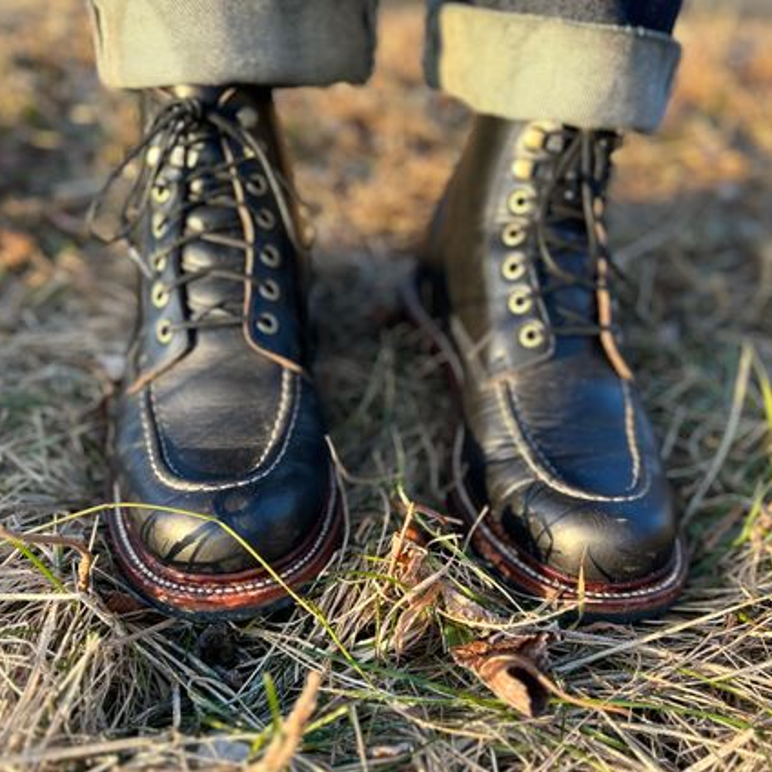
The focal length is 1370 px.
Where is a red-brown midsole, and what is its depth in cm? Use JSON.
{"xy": [525, 563], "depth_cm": 66.3}
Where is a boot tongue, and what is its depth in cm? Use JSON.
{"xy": [572, 233], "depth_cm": 73.8}
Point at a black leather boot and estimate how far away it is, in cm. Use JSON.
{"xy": [219, 368], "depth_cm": 67.9}
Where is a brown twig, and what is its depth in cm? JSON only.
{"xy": [290, 732], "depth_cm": 53.5}
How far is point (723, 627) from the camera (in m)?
0.65
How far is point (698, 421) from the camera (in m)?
0.80
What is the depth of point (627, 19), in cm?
67.7
